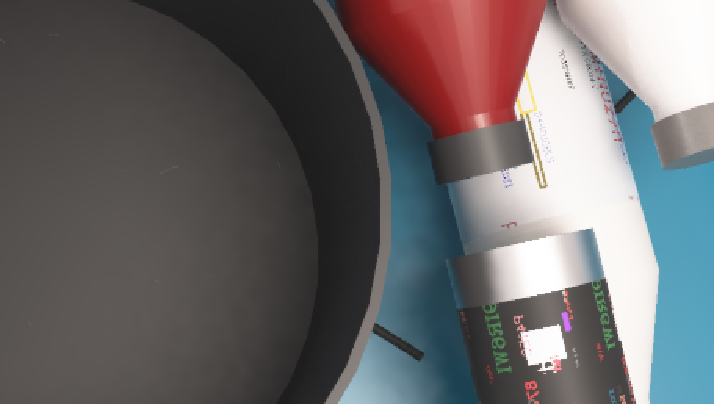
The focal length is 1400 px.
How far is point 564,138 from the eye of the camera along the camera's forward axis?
44.4cm

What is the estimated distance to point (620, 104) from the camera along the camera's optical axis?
1.683ft

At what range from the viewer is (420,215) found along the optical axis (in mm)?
498

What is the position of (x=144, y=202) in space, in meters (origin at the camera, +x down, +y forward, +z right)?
(0.000, 0.476, -0.073)

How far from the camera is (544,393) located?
395 mm

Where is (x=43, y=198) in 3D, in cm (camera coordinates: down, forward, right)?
(-0.1, 47.1, -10.7)

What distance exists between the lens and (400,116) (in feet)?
1.650

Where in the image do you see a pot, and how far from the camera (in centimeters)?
[2, 202], 46.9 centimeters

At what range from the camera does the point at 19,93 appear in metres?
0.476

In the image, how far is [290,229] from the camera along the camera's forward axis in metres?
0.483

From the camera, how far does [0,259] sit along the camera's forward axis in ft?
1.529
